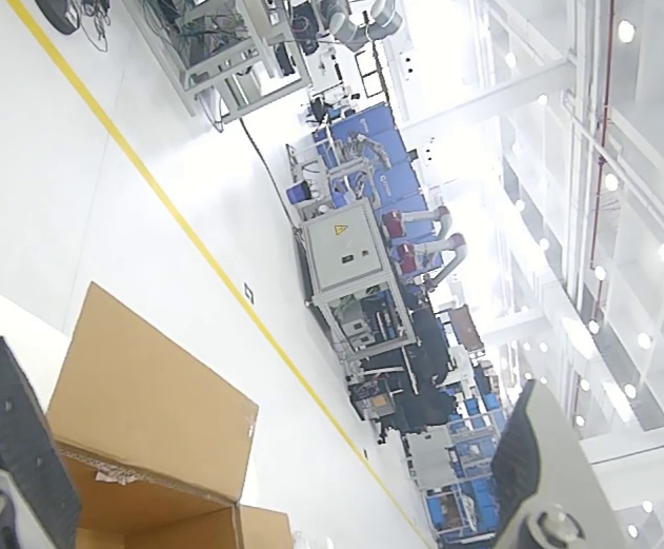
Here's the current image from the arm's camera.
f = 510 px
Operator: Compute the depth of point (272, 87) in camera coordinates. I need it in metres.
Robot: 4.7 metres
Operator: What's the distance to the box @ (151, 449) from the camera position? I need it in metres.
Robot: 0.4 metres
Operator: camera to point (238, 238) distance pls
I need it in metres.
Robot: 3.6 metres
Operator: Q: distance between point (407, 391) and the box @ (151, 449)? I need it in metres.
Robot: 5.1 metres
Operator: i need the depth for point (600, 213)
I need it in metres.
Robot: 6.4 metres
